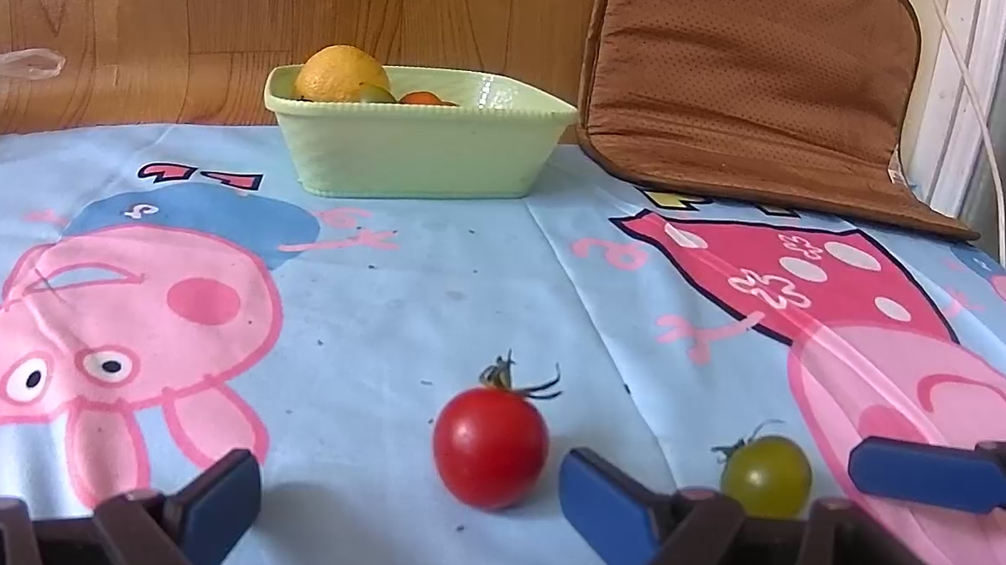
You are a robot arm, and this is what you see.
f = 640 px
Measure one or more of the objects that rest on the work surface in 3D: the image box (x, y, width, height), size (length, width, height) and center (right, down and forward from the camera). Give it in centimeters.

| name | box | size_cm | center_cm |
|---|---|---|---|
| red tomato | [433, 359, 122, 151] | [2.8, 2.5, 2.6] | [-0.1, 4.3, 15.6] |

